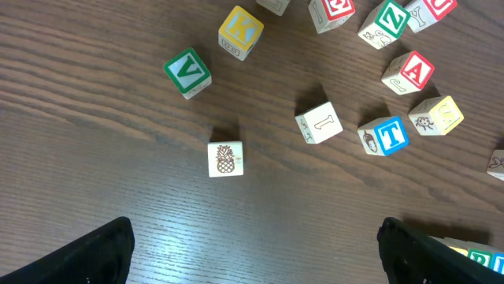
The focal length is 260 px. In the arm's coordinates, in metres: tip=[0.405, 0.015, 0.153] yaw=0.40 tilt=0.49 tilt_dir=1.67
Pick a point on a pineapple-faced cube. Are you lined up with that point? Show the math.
Pineapple-faced cube: pixel (224, 151)
Spot straight below the gripper: (226, 178)
Offset right in the image ≈ -0.004 m
Offset up in the image ≈ 0.028 m
Image right, in the arm's axes = (cos(yaw), sin(yaw)) = (cos(0.40), sin(0.40)) = (0.921, 0.389)
Image up, in the arm's axes = (-sin(yaw), cos(yaw)) = (-0.389, 0.921)
Move = offset right × image right + offset up × image up = -0.004 × (0.921, 0.389) + 0.028 × (-0.389, 0.921) = (-0.015, 0.024) m
New position = tip + move = (0.405, 0.015) + (-0.015, 0.024) = (0.390, 0.039) m
Distance to move = √((-0.015)² + 0.024²) = 0.028 m
Lined up (within 0.02 m)? 0.028 ≥ 0.02, so no
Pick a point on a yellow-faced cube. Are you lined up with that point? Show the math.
Yellow-faced cube: pixel (240, 31)
Spot straight below the gripper: (226, 178)
Offset right in the image ≈ 0.009 m
Offset up in the image ≈ 0.132 m
Image right, in the arm's axes = (cos(yaw), sin(yaw)) = (cos(0.40), sin(0.40)) = (0.921, 0.389)
Image up, in the arm's axes = (-sin(yaw), cos(yaw)) = (-0.389, 0.921)
Move = offset right × image right + offset up × image up = 0.009 × (0.921, 0.389) + 0.132 × (-0.389, 0.921) = (-0.043, 0.125) m
New position = tip + move = (0.405, 0.015) + (-0.043, 0.125) = (0.362, 0.140) m
Distance to move = √((-0.043)² + 0.125²) = 0.132 m
Lined up (within 0.02 m)? 0.132 ≥ 0.02, so no
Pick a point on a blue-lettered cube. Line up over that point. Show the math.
Blue-lettered cube: pixel (382, 134)
Spot straight below the gripper: (226, 178)
Offset right in the image ≈ 0.146 m
Offset up in the image ≈ 0.046 m
Image right, in the arm's axes = (cos(yaw), sin(yaw)) = (cos(0.40), sin(0.40)) = (0.921, 0.389)
Image up, in the arm's axes = (-sin(yaw), cos(yaw)) = (-0.389, 0.921)
Move = offset right × image right + offset up × image up = 0.146 × (0.921, 0.389) + 0.046 × (-0.389, 0.921) = (0.117, 0.099) m
New position = tip + move = (0.405, 0.015) + (0.117, 0.099) = (0.522, 0.114) m
Distance to move = √(0.117² + 0.099²) = 0.153 m
Lined up already (within 0.02 m)? 0.153 ≥ 0.02, so no
